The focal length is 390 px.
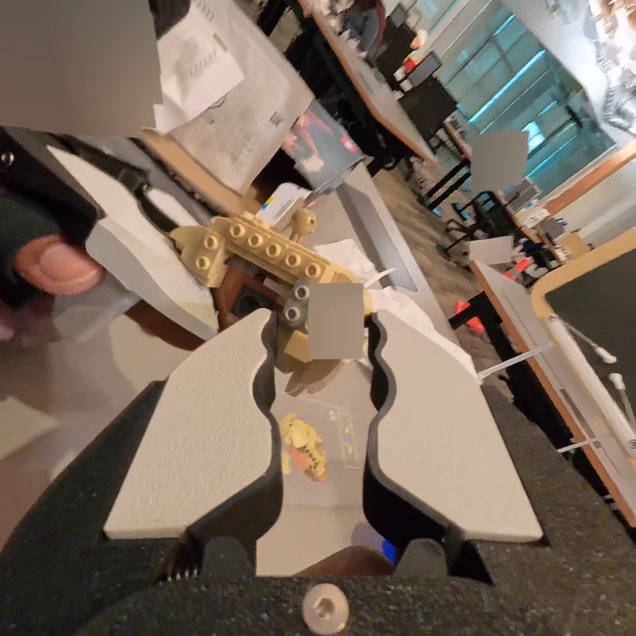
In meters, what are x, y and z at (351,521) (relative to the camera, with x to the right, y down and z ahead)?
(0.029, 0.170, 0.313)

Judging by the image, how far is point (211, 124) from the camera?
440 mm

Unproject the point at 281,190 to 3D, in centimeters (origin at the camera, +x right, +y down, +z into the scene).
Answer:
(-3.8, -13.9, 43.8)

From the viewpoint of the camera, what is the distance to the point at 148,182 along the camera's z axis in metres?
0.207

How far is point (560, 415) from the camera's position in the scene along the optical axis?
1.617 meters

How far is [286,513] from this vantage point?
0.914 ft

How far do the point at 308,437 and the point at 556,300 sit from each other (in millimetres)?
458

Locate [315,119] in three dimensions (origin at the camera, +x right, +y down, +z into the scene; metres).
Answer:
(-0.002, -0.304, 0.620)

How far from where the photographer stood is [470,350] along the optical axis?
3274 mm

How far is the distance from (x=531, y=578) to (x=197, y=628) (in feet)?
0.154

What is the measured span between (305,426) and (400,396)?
263mm

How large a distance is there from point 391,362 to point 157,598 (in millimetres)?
69

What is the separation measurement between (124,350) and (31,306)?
0.295 ft

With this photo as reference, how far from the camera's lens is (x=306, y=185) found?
52.7cm

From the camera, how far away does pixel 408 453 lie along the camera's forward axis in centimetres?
7.4

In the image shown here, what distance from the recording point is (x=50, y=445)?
210 millimetres

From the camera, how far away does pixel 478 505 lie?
6.4 cm
